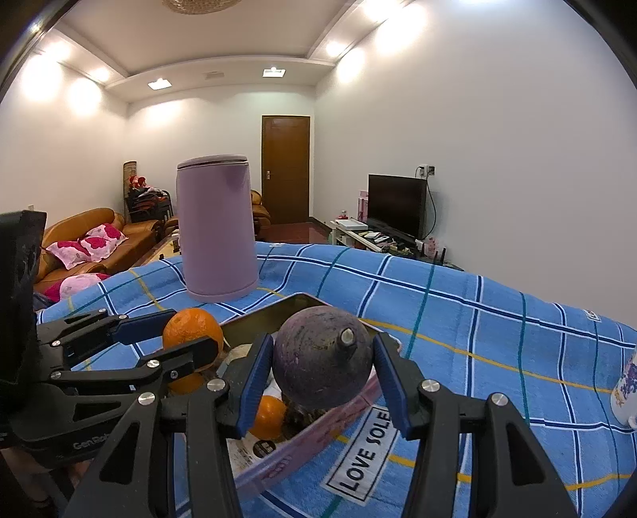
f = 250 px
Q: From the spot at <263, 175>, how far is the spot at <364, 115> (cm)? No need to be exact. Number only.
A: 226
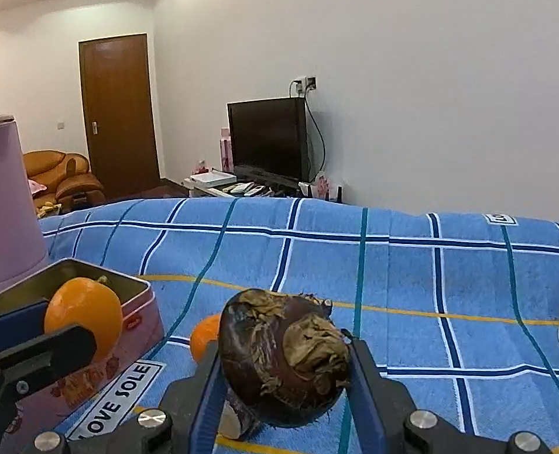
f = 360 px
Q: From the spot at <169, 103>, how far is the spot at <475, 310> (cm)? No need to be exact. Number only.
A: 401
